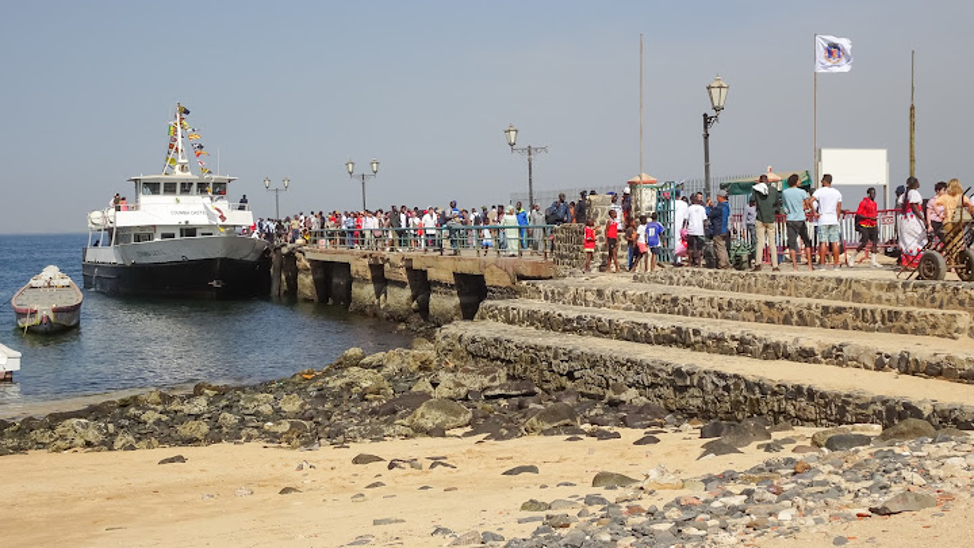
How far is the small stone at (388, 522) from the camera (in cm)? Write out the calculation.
Edges: (372, 523), (405, 520)
True size ≈ 24.3 cm
Size in pixels = sqrt((405 - 372)^2 + (523 - 520)^2) = 33 px
Focal length ≈ 1060 px
Distance from the camera = focal length * true size / size in pixels = 1060 * 24.3 / 33 = 780.5 cm
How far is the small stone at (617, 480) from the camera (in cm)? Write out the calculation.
Edges: (592, 478), (637, 482)
True size ≈ 35.2 cm
Size in pixels = sqrt((637 - 592)^2 + (482 - 478)^2) = 45 px
Distance from the camera = focal length * true size / size in pixels = 1060 * 35.2 / 45 = 829.2 cm
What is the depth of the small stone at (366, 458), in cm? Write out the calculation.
Edges: (351, 459), (384, 459)
True size ≈ 34.0 cm
Size in pixels = 384 - 351 = 33 px
Distance from the camera = focal length * true size / size in pixels = 1060 * 34.0 / 33 = 1092.1 cm
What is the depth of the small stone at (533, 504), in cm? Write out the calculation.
Edges: (520, 506), (550, 506)
True size ≈ 21.2 cm
Size in pixels = 550 - 520 = 30 px
Distance from the camera = focal length * true size / size in pixels = 1060 * 21.2 / 30 = 749.1 cm
